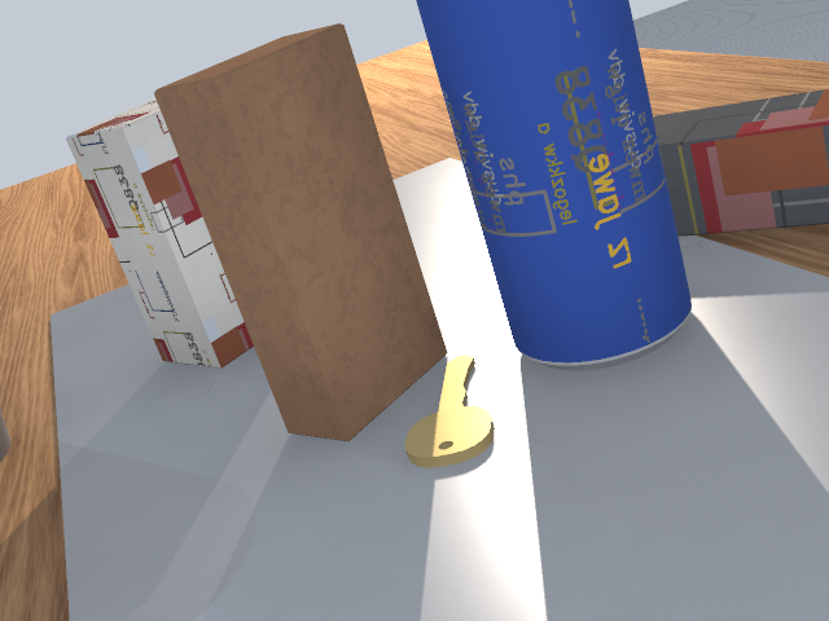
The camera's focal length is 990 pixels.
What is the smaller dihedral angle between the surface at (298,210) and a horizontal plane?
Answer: approximately 90°
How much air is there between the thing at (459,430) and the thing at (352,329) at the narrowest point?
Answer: approximately 0.007 m
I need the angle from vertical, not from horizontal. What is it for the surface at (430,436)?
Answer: approximately 90°
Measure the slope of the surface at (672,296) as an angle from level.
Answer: approximately 90°
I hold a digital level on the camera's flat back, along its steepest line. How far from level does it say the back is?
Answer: approximately 69°
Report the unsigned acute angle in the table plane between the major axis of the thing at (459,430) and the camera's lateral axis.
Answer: approximately 83°
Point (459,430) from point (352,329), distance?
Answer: approximately 0.044 m
